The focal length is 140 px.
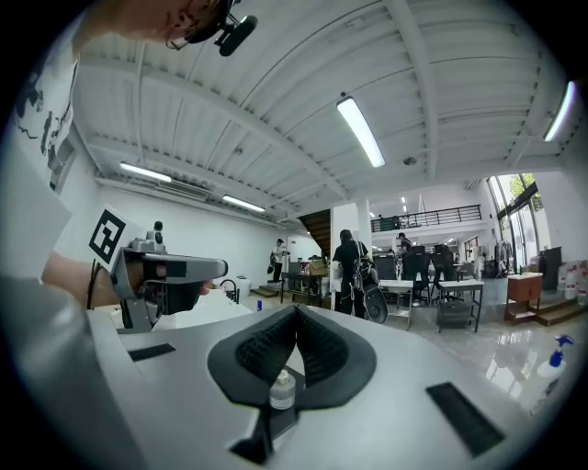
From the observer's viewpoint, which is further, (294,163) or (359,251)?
(294,163)

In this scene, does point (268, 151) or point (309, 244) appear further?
point (309, 244)

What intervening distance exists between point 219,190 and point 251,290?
144.02 inches

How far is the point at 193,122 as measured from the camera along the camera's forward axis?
58.42 inches

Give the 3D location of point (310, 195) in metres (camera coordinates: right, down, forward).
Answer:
(0.408, -1.130, 3.920)

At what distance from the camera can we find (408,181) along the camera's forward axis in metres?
2.494

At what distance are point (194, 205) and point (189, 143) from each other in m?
2.098

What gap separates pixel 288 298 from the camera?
4449 millimetres

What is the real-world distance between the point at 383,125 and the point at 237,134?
2.247 meters

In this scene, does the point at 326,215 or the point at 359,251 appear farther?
the point at 326,215

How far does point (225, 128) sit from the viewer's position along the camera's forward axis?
1701 mm

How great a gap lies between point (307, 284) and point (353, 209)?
2.707 meters

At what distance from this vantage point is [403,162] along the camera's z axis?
171.5 centimetres

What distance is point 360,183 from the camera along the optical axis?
307.6 cm

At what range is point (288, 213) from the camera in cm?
476.6

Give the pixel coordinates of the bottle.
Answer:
[283,389]

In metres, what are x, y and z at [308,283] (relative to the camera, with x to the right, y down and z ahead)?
(0.312, 1.334, 3.697)

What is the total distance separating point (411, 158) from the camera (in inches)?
62.50
